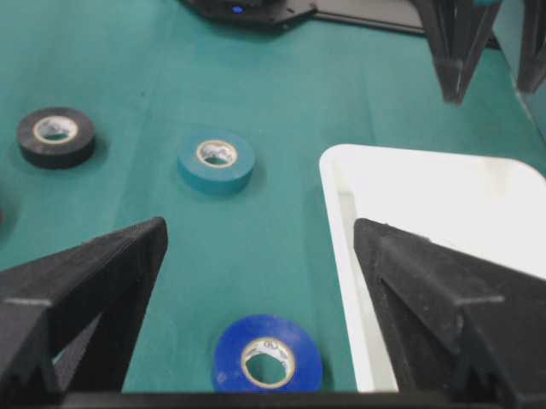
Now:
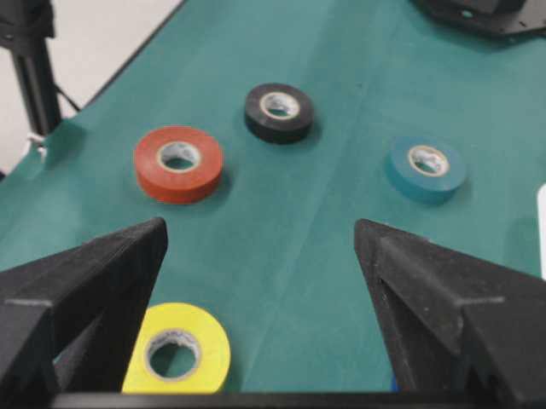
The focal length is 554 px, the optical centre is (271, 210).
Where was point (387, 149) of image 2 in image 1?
[178, 151]
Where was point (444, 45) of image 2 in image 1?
[222, 42]
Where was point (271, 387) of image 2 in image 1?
out of view
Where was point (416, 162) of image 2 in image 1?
[208, 157]
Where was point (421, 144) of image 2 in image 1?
[208, 139]
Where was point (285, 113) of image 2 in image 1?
[66, 136]
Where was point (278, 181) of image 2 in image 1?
[67, 206]
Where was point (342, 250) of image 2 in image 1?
hidden
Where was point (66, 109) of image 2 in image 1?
out of view
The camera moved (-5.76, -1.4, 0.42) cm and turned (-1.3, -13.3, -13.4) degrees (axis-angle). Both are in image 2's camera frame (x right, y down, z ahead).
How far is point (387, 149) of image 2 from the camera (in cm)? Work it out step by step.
In image 1: (178, 151)
Lens distortion: small
Without the rotation = (178, 151) rotated by (1.3, 13.3, 13.4) degrees = (324, 134)
Parallax in x = 324 - 387 = -63 px
Pixels from centre = 324 - 271 = 53 px
Depth = (focal length * move right - pixels from centre * move ahead) / parallax = (554 * (-5.76) - 53 * 0.42) / (-63) = (-3191.04 - 22.26) / (-63) = -3213.3 / (-63) = 51.0 cm
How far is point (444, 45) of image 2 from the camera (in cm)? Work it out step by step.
In image 1: (222, 42)
Lens distortion: small
Without the rotation = (222, 42) rotated by (1.3, 13.3, 13.4) degrees = (393, 34)
Parallax in x = 393 - 444 = -51 px
Pixels from centre = 393 - 271 = 122 px
Depth = (focal length * move right - pixels from centre * move ahead) / parallax = (554 * (-5.76) - 122 * 0.42) / (-51) = (-3191.04 - 51.24) / (-51) = -3242.28 / (-51) = 63.6 cm
